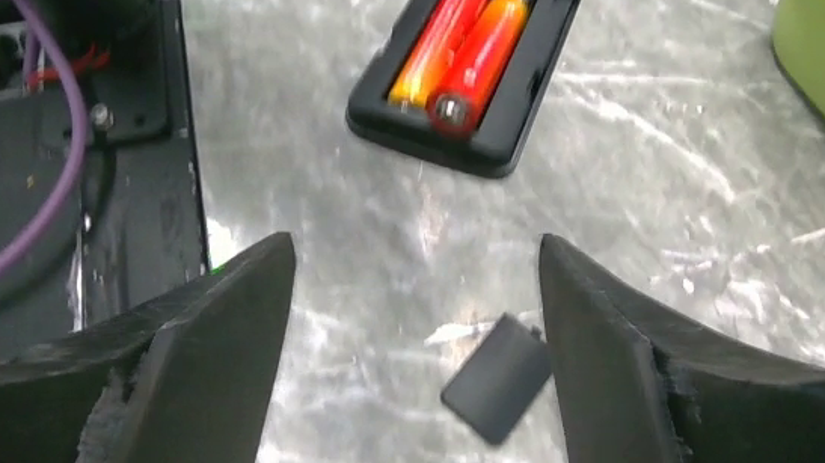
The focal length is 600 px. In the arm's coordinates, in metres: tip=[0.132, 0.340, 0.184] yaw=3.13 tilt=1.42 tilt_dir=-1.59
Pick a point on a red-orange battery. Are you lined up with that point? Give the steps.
Red-orange battery: at (459, 103)
Where the gripper would land if lowered vertically: (407, 389)
Gap right in the image ~ 0.008 m
Gap up in the image ~ 0.010 m
Image right, in the arm's axes = (cos(yaw), sin(yaw)) = (cos(3.13), sin(3.13)) = (-1.000, 0.012)
Image up, in the arm's axes = (-sin(yaw), cos(yaw)) = (-0.012, -1.000)
Move = gap right * image right + gap up * image up = 0.008 * (-1.000, 0.012) + 0.010 * (-0.012, -1.000) = (-0.008, -0.010) m
New position = tip + move = (0.132, 0.340) + (-0.008, -0.010) = (0.124, 0.330) m
Length of the move = sqrt((-0.008)**2 + (-0.010)**2) = 0.013 m
Lined up (within 0.02 m)? 0.013 < 0.02, so yes
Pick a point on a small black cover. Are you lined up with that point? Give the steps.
Small black cover: at (495, 386)
Where the gripper would land if lowered vertically: (407, 389)
Gap right in the image ~ 0.044 m
Gap up in the image ~ 0.001 m
Image right, in the arm's axes = (cos(yaw), sin(yaw)) = (cos(3.13), sin(3.13)) = (-1.000, 0.012)
Image up, in the arm's axes = (-sin(yaw), cos(yaw)) = (-0.012, -1.000)
Move = gap right * image right + gap up * image up = 0.044 * (-1.000, 0.012) + 0.001 * (-0.012, -1.000) = (-0.044, 0.000) m
New position = tip + move = (0.132, 0.340) + (-0.044, 0.000) = (0.088, 0.340) m
Length of the move = sqrt((-0.044)**2 + 0.000**2) = 0.044 m
Lined up (within 0.02 m)? 0.044 >= 0.02, so no
